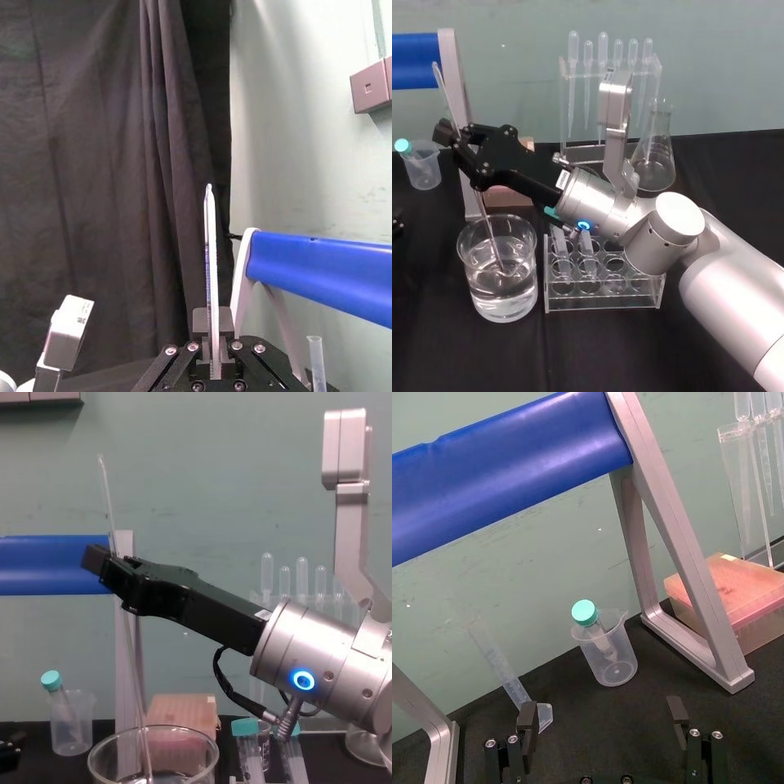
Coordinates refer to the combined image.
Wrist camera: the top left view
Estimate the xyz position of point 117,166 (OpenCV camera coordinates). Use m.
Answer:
(-0.276, -0.104, 1.129)

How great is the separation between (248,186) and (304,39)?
545mm

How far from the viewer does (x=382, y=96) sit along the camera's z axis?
0.646 metres

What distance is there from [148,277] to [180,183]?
39.0 centimetres

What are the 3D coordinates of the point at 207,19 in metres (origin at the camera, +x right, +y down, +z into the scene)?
(0.040, -0.641, 1.169)

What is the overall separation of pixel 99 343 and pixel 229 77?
109.7cm

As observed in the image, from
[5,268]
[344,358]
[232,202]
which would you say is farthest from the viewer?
[232,202]

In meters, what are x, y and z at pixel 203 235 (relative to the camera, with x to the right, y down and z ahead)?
(0.021, 0.107, 0.886)

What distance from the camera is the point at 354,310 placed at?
30.2cm

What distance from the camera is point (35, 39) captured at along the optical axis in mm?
1106

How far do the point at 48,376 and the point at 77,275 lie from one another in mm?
931

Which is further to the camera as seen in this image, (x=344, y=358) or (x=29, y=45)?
(x=29, y=45)

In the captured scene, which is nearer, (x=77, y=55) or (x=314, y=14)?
(x=314, y=14)

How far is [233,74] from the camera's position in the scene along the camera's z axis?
4.149 feet

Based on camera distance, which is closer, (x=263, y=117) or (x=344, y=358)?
(x=344, y=358)

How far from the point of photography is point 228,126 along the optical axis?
1196 mm

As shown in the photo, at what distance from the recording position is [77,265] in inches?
43.64

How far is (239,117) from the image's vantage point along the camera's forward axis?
125.8 cm

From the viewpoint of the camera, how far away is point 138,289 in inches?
43.33

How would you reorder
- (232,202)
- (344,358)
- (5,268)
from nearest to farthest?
(344,358), (5,268), (232,202)

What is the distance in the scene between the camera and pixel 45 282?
3.582 feet

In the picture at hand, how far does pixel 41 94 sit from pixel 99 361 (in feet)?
3.123

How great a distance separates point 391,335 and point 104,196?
36.16 inches
